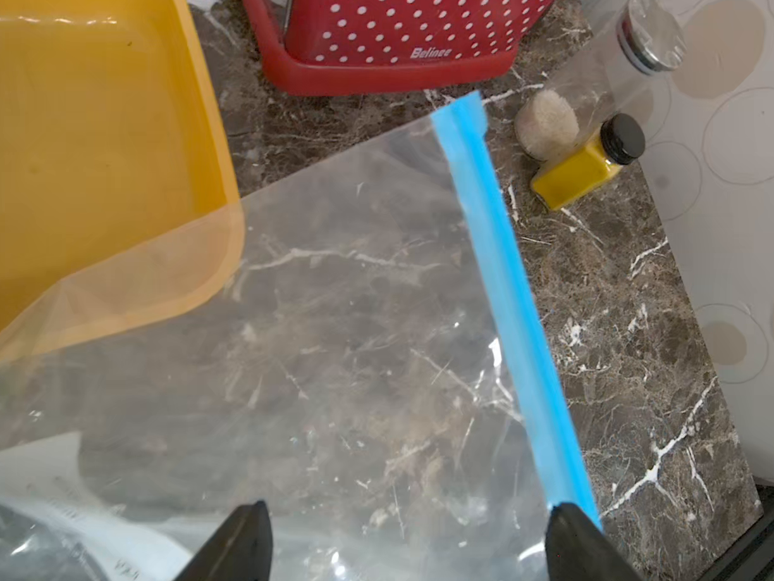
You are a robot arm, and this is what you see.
Q: Tool tip moves 12 cm along its heading. Still short of the yellow plastic tray at x=49, y=147 afterwards?
A: Yes.
Q: you need to point at the yellow plastic tray at x=49, y=147 - up or down in your camera picture?
A: Up.
Q: how far sideways is the yellow plastic tray at x=49, y=147 from the tool tip
Roughly is fine.
A: Left: 24 cm.
